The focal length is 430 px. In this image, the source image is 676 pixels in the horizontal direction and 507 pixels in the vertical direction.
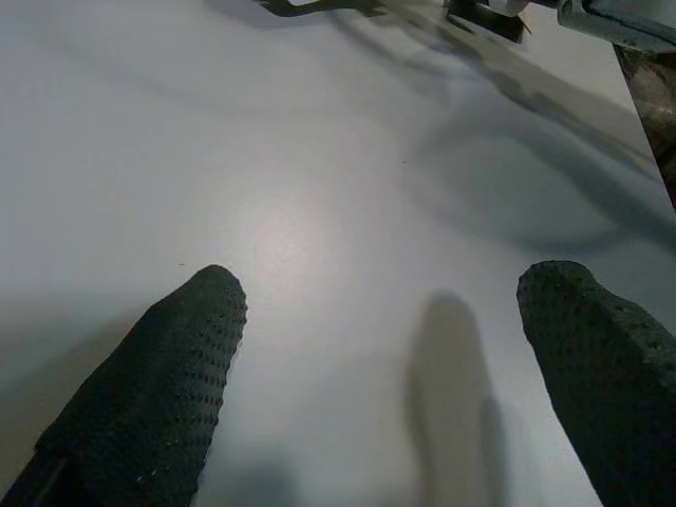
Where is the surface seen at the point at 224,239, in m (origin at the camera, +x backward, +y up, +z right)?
(-0.114, 0.004, -0.031)

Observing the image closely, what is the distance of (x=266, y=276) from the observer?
11.1 cm

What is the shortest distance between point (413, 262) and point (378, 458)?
5.5 centimetres

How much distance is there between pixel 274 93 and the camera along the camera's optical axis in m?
0.160

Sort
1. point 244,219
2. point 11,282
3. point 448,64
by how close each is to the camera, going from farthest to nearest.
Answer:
point 448,64 > point 244,219 > point 11,282

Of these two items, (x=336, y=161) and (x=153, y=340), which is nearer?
(x=153, y=340)

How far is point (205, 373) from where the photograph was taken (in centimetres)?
7.8

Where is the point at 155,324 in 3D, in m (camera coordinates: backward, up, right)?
(-0.068, -0.011, -0.029)

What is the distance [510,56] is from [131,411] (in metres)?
0.255

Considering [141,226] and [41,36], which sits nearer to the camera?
[141,226]

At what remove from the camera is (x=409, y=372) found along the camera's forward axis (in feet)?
0.346

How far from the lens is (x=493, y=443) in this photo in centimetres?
9.9

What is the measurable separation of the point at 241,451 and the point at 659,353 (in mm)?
73

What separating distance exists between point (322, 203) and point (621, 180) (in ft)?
0.463

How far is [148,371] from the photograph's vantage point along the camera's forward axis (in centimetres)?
6.3

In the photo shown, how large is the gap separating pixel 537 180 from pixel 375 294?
9.6 cm

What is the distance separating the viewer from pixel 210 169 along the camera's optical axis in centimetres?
12.8

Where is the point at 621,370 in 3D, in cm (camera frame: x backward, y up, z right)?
(-6.5, -1.8, 4.3)

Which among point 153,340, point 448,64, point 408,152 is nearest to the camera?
point 153,340

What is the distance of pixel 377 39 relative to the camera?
8.20 inches

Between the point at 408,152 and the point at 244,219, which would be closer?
the point at 244,219

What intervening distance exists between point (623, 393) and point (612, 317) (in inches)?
0.48

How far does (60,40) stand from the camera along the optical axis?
0.147 metres
